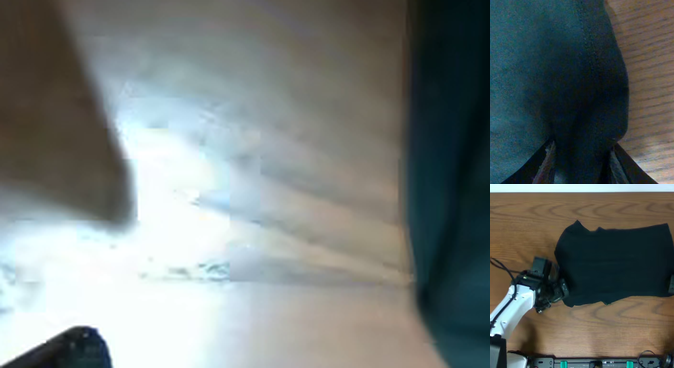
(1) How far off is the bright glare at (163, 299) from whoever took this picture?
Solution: approx. 130 mm
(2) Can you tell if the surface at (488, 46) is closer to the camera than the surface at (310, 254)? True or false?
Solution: true
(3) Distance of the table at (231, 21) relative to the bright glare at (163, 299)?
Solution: approx. 57 mm
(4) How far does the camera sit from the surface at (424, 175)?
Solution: approx. 118 mm
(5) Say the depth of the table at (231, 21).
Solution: approx. 103 mm
